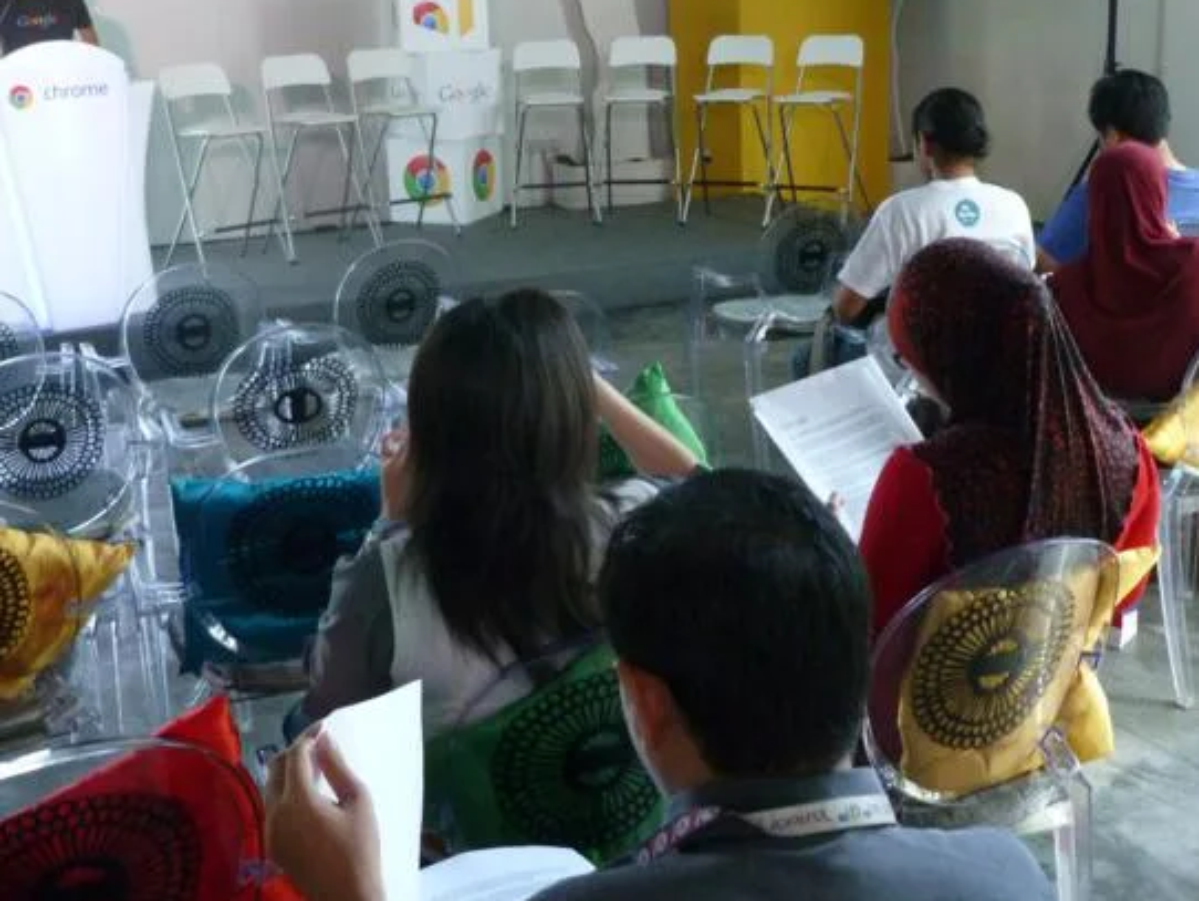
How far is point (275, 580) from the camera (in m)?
2.530
